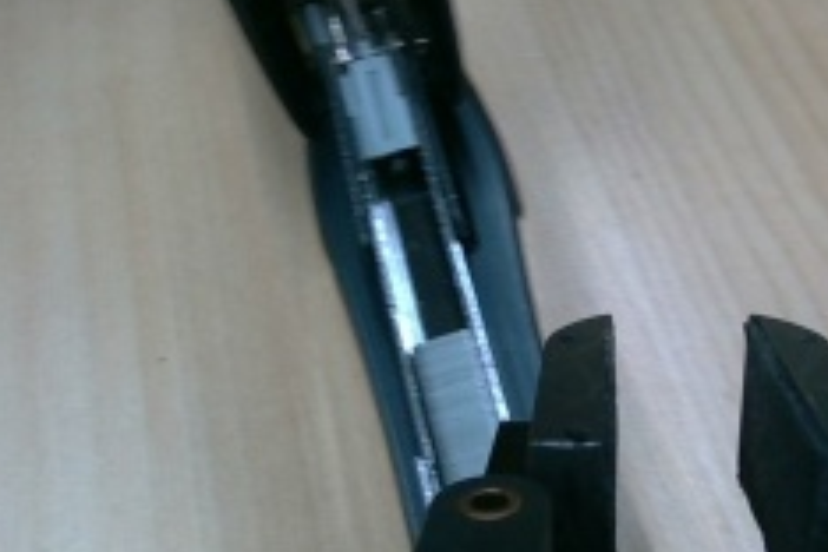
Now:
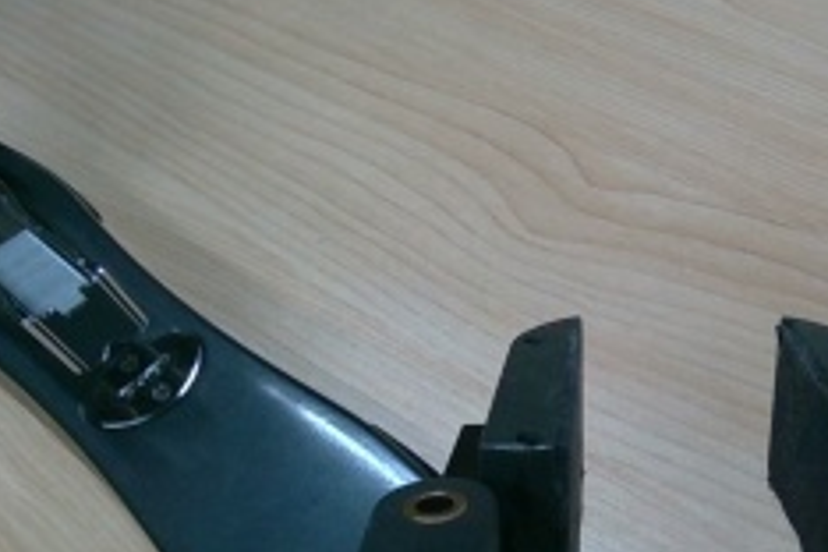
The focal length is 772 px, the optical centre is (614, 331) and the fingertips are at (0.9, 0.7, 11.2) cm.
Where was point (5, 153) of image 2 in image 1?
[470, 107]
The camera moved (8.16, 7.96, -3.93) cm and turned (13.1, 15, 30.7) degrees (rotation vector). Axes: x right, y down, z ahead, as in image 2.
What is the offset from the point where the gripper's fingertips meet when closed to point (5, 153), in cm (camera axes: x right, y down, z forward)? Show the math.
Same point in image 1: (470, 107)
Lens distortion: small
With the camera's turn undone = (470, 107) rotated by (-13.1, -15, -30.7) degrees = (203, 436)
Disparity in y = 436 - 153 = 283 px
Pixels from centre = 436 - 331 = 105 px
Depth = (focal length × move down - pixels from centre × move ahead) / disparity = (772 × 7.96 - 105 × (-3.93)) / 283 = (6145.12 - (-412.65)) / 283 = 6557.77 / 283 = 23.2 cm
Right of the camera ≈ -18.5 cm
Down from the camera ≈ -5.4 cm
From the fingertips = (right, down, depth) - fingertips = (-18.5, -5.4, 23.2) - (0.9, 0.7, 11.2) = (-19.4, -6.1, 12.0) cm
Between the fingers? no
